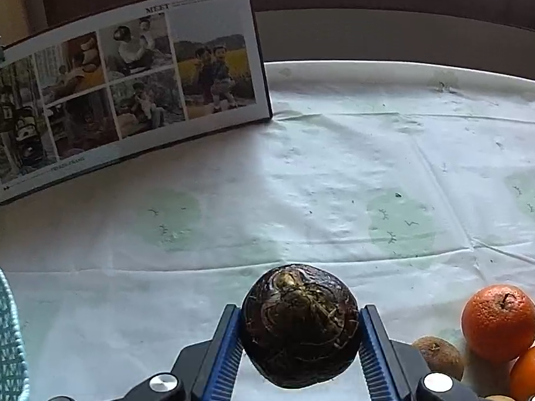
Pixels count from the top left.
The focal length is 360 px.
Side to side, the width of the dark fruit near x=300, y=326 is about 1.4 in.
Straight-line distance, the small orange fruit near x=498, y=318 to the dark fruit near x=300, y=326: 3.8 in.
